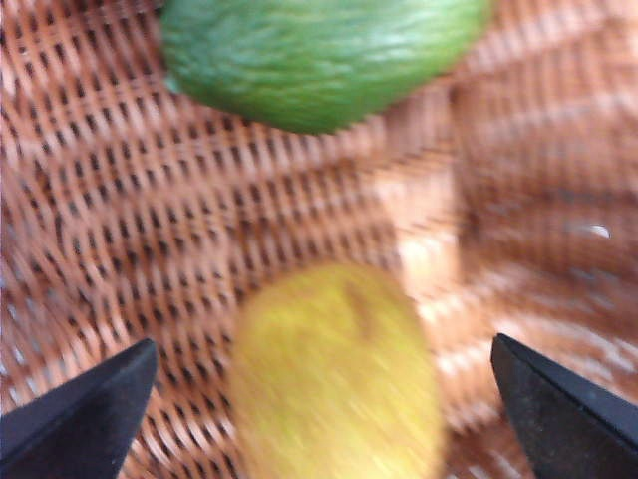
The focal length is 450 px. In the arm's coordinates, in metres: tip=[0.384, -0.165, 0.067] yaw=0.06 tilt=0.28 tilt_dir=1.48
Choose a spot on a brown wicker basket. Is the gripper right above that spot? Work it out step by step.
Brown wicker basket: at (154, 205)
Spot straight below the gripper: (330, 349)
Error right in the picture ≈ -0.054 m
Error up in the picture ≈ 0.040 m
Picture right, in the arm's axes = (cos(yaw), sin(yaw)) = (cos(0.06), sin(0.06)) = (0.998, 0.060)
Picture up, in the arm's axes = (-sin(yaw), cos(yaw)) = (-0.060, 0.998)
Move = error right · picture right + error up · picture up = -0.054 · (0.998, 0.060) + 0.040 · (-0.060, 0.998) = (-0.056, 0.037) m
New position = tip + move = (0.384, -0.165) + (-0.056, 0.037) = (0.328, -0.128) m
Distance to move = √((-0.056)² + 0.037²) = 0.067 m
Lined up (within 0.02 m)? 0.067 ≥ 0.02, so no
